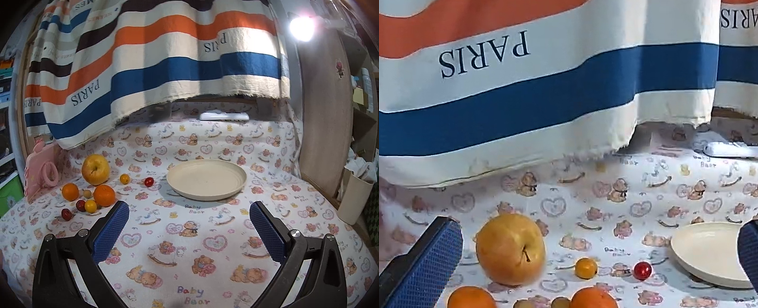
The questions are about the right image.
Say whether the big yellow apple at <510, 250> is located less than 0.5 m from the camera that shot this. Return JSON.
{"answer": true}
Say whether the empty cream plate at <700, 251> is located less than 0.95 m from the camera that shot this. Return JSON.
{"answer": true}
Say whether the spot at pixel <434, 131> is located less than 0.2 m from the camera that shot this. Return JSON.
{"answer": false}
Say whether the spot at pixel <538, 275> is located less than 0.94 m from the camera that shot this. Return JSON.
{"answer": true}
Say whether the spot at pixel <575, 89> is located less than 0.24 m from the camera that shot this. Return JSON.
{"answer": false}
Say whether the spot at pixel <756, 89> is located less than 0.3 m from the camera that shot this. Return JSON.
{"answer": false}
